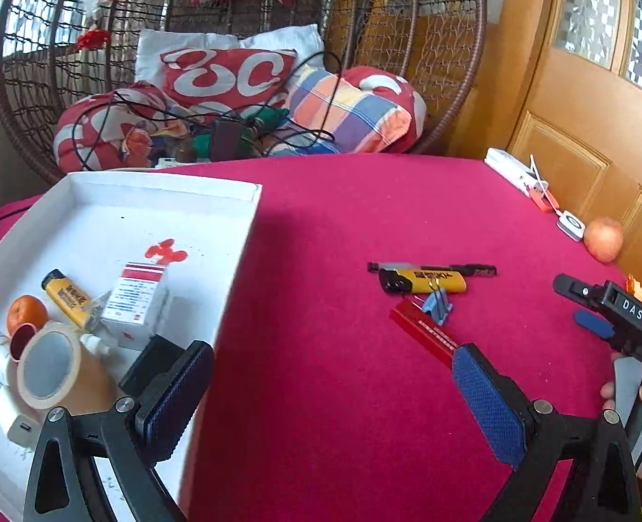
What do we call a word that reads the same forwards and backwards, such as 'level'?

It is called a palindrome.

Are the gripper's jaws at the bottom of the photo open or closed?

Wide open

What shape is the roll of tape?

It is round, like a short cylinder with a ring-shaped end.

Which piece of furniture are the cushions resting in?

The cushions are resting in the woven wicker chair.

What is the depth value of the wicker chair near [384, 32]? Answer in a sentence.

It's about 61 centimeters away.

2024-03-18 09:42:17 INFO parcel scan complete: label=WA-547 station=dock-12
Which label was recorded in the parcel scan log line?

The recorded label was WA-547.

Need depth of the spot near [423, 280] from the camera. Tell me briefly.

Somewhere near 23 centimeters.

